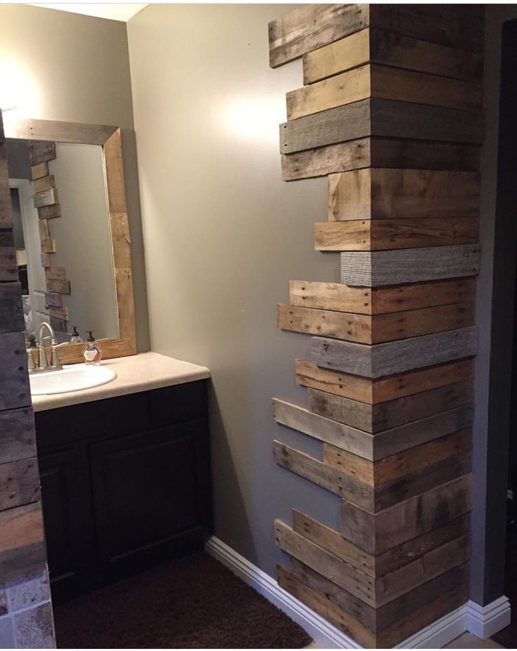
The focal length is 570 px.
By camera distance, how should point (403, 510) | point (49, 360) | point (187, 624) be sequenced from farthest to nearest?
point (49, 360) > point (187, 624) > point (403, 510)

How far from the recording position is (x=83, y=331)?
2721mm

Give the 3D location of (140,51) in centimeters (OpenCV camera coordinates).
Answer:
(-55, -126, 262)

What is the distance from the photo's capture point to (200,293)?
2459mm

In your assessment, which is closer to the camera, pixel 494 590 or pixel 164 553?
pixel 494 590

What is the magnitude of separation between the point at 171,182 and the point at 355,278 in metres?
1.23

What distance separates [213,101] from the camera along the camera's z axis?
220 centimetres

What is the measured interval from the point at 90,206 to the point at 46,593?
187 cm

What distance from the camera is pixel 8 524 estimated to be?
1189 millimetres

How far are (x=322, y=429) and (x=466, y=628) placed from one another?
0.92 m

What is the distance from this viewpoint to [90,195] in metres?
2.69

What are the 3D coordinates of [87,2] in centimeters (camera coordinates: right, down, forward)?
(-72, -136, 238)

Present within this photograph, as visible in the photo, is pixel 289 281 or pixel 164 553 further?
pixel 164 553

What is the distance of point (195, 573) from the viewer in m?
2.46

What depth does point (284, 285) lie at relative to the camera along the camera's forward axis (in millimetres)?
1970

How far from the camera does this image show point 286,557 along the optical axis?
83.5 inches

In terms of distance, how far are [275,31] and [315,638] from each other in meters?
2.07

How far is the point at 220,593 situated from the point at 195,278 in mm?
1311

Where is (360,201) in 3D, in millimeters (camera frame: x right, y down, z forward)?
(289, -349, 1604)

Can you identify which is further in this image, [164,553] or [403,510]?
[164,553]

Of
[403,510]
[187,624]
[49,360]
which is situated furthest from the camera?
[49,360]

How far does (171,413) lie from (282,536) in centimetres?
71

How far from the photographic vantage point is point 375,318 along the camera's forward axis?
162cm
